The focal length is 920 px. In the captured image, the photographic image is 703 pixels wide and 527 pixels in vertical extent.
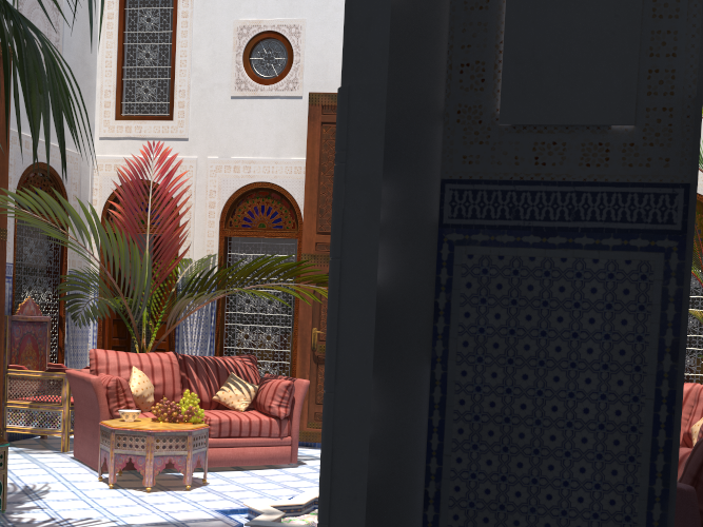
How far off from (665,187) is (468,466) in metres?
0.65

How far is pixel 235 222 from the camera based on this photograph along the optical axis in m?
6.97

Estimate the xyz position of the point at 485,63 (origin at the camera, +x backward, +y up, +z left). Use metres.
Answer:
(-1.85, 0.38, -0.26)

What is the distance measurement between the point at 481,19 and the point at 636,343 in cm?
70

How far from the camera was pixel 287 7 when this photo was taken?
6.97m

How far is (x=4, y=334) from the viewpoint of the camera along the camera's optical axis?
240 inches

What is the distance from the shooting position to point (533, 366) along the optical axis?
1.77 metres

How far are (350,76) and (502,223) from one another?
0.43m

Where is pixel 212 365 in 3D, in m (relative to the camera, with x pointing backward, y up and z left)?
(-5.91, -0.65, 0.89)

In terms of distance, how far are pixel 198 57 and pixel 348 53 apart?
226 inches

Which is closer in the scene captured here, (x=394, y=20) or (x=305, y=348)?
(x=394, y=20)

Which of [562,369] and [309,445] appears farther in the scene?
[309,445]

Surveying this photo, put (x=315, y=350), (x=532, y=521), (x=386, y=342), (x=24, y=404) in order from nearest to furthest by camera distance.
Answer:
1. (x=532, y=521)
2. (x=386, y=342)
3. (x=24, y=404)
4. (x=315, y=350)

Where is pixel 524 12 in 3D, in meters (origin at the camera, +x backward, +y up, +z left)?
(-1.83, 0.48, -0.33)

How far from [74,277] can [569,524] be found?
5.84 metres

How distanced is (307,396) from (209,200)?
1639mm

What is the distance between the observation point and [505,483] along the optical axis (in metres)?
1.77

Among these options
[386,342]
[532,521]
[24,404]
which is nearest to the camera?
[532,521]

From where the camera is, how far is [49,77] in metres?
2.83

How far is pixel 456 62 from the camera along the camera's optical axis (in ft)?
6.10

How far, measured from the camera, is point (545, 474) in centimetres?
175

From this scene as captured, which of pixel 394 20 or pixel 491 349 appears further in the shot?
pixel 394 20

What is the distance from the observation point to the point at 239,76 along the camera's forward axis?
23.0ft
